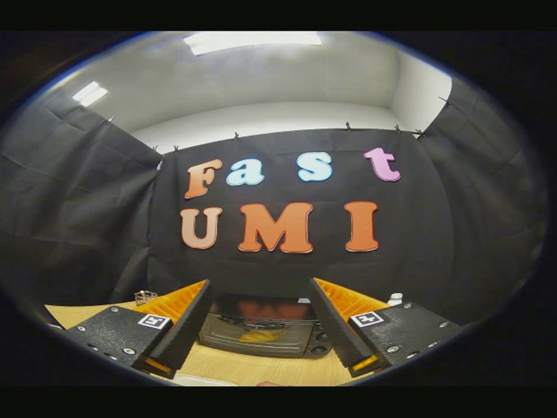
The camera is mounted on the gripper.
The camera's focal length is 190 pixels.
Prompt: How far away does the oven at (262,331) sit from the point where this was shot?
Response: 32.0 centimeters

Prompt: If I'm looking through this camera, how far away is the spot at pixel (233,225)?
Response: 95.3 centimeters

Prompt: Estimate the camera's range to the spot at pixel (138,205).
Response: 95.2 centimeters

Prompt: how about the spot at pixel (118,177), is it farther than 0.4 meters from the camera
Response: yes

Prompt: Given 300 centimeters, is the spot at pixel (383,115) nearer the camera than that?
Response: yes

